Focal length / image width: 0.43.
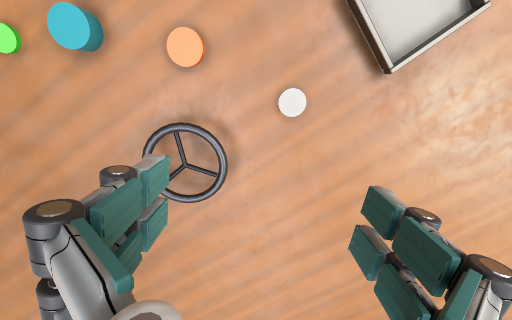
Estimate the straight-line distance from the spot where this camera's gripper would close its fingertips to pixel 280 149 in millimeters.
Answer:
257

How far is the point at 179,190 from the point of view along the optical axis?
421mm

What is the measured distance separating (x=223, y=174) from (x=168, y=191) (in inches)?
3.77

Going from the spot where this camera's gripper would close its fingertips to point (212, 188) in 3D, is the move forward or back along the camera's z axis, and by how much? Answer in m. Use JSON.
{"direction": "forward", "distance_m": 0.223}

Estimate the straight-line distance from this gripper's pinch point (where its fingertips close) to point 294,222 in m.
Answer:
0.317

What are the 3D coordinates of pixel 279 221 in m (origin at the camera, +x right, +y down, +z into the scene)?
(0.045, 0.117, 0.441)

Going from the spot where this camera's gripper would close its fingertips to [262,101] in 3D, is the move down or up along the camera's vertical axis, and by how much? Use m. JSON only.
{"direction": "up", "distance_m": 0.122}

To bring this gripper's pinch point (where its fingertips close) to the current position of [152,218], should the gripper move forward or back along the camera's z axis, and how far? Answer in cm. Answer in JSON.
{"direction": "back", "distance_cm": 2.2}

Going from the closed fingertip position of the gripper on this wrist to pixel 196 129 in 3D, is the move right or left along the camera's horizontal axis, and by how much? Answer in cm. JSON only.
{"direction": "left", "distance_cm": 9.3}

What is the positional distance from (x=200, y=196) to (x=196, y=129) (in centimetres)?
11.0

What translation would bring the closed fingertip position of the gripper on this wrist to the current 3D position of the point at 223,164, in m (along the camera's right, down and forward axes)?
(-0.056, -0.021, 0.209)

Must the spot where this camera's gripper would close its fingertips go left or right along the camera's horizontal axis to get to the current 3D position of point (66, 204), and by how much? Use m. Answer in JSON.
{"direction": "left", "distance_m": 0.067}

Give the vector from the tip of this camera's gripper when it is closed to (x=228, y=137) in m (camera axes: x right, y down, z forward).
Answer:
(-0.052, -0.066, 0.244)

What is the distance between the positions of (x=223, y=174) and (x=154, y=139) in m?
0.114

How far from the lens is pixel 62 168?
0.408 meters

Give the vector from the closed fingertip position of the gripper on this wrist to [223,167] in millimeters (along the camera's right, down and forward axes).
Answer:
(-56, -17, 211)

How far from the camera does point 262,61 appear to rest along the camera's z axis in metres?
0.352

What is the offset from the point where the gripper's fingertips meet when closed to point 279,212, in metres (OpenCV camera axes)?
(0.038, 0.070, 0.289)

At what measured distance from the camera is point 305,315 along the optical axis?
1.701ft

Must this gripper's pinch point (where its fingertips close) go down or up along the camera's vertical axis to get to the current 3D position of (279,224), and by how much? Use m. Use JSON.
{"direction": "down", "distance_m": 0.095}
